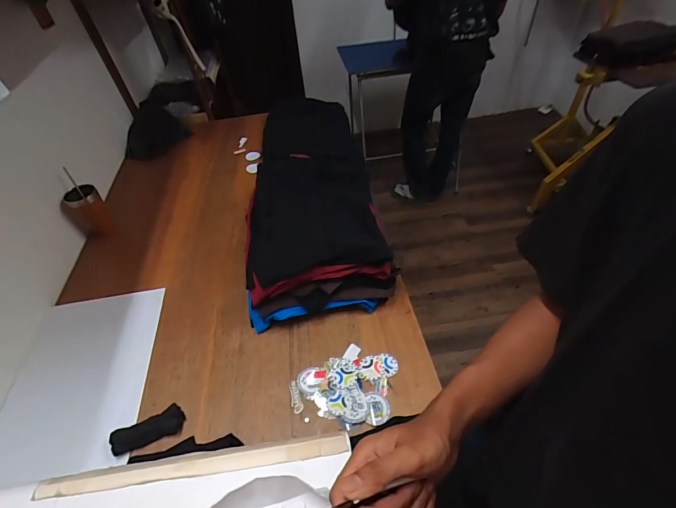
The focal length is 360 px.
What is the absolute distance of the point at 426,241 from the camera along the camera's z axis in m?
2.07

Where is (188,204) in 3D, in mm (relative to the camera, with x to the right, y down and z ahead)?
(-508, -168, 1217)

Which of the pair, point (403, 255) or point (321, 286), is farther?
point (403, 255)

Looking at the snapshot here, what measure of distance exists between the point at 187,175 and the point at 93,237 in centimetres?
35.5

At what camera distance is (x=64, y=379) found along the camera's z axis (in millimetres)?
872

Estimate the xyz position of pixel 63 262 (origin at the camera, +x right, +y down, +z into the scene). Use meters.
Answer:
(-0.732, 0.023, 0.952)

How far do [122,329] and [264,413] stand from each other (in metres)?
0.50

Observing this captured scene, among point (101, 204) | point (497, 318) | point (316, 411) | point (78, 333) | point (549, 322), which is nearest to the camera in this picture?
point (549, 322)

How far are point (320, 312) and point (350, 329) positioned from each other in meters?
0.08

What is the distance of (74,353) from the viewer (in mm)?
898

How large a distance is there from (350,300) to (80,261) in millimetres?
765

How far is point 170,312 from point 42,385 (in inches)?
12.77

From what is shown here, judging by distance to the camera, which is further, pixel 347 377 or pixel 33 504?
pixel 347 377

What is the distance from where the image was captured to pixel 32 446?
778 mm

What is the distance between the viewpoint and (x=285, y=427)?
695mm

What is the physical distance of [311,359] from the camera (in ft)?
2.59

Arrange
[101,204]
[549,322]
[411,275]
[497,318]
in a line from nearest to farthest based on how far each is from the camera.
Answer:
1. [549,322]
2. [101,204]
3. [497,318]
4. [411,275]

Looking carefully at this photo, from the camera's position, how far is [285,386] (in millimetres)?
748

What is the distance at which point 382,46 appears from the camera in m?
2.46

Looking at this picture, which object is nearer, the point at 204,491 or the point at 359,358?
the point at 204,491

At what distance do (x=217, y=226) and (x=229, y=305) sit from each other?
34.0 cm

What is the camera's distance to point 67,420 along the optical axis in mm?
843

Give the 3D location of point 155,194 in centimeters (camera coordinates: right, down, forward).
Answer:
(-60.7, -19.9, 118.9)
